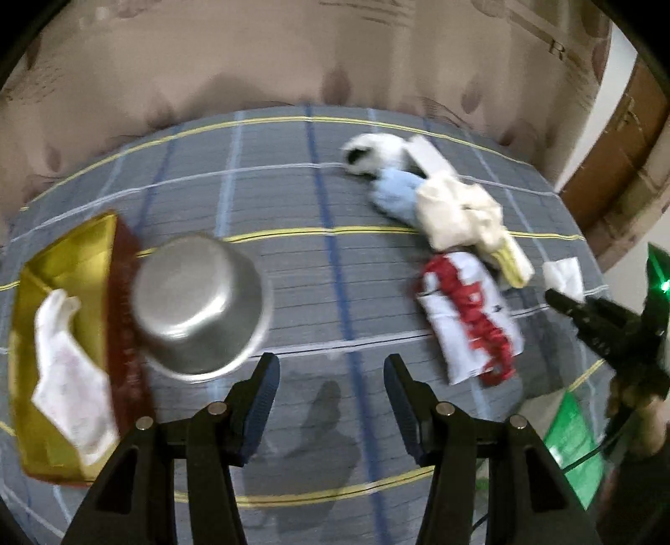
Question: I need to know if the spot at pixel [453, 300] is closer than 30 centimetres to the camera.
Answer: Yes

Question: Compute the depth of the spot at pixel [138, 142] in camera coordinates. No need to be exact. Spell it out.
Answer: Twenty-eight centimetres

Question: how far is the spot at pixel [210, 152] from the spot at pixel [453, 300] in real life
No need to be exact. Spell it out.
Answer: Thirty-four centimetres

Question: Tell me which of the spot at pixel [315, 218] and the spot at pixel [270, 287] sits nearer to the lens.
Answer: The spot at pixel [270, 287]

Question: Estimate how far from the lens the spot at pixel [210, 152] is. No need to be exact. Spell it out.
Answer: Twenty-eight centimetres

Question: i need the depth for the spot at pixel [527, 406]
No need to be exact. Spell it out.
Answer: Seventeen centimetres

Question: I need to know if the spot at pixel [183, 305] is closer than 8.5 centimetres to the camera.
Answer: No

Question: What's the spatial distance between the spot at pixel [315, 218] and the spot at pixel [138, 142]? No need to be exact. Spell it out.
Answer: Thirty-five centimetres

